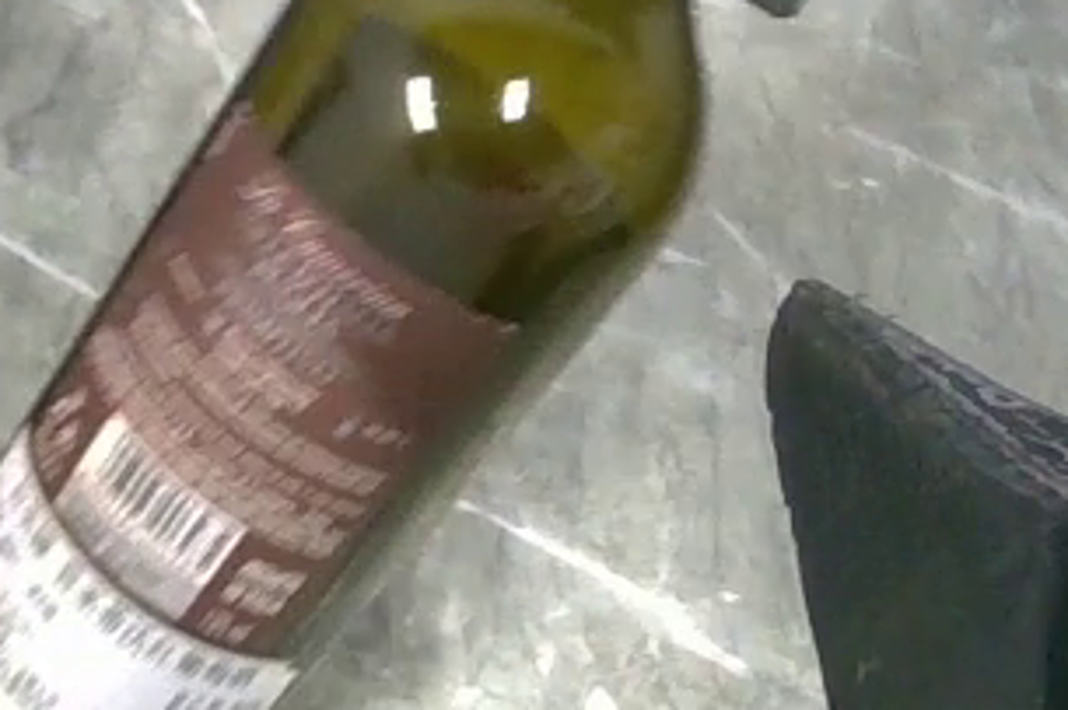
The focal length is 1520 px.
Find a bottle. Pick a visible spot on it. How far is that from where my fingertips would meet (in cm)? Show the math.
Where the fingertips would meet: pixel (322, 309), depth ≈ 14.9 cm
Bottle: pixel (306, 368), depth ≈ 22.4 cm
Ahead = object depth - fingertip depth = 22.4 - 14.9 = 7.5 cm
Right of the fingertips ≈ -0.6 cm
Down from the fingertips ≈ 1.8 cm
Straight-line distance = √(ahead² + right² + down²) = √(7.5² + (-0.6)² + 1.8²) = 7.7 cm
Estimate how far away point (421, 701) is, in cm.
33.3
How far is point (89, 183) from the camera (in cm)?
40.0
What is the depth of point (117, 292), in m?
0.249
